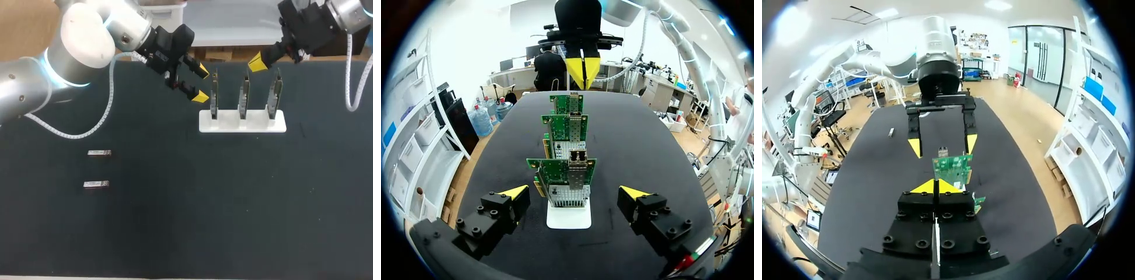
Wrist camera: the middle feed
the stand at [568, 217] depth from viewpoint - 19.3cm
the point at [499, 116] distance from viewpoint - 141.8cm
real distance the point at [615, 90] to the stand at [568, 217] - 307.7cm
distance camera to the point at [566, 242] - 15.9cm
